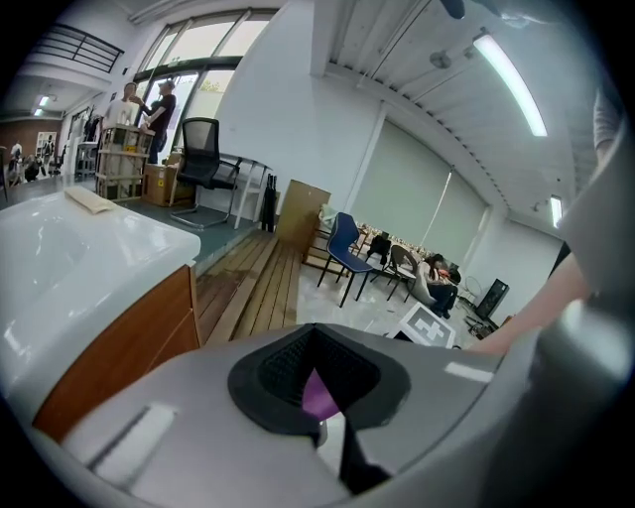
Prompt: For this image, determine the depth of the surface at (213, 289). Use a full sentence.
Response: Seen from the camera, the surface at (213, 289) lies at a depth of 0.78 metres.

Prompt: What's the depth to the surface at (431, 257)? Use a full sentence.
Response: The distance from the camera to the surface at (431, 257) comes out to 2.67 metres.

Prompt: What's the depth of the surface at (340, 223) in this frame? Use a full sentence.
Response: The z-distance from the camera to the surface at (340, 223) is 1.46 metres.

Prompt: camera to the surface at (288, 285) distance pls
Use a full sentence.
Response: The z-distance from the camera to the surface at (288, 285) is 1.27 metres.

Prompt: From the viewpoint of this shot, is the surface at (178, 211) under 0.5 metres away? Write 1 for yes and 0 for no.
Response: 0

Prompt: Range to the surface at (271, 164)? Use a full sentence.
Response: Measured from the camera, the surface at (271, 164) is 1.87 metres away.

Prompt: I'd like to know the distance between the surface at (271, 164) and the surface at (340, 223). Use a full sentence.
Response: The real-world distance between the surface at (271, 164) and the surface at (340, 223) is approximately 1.32 metres.

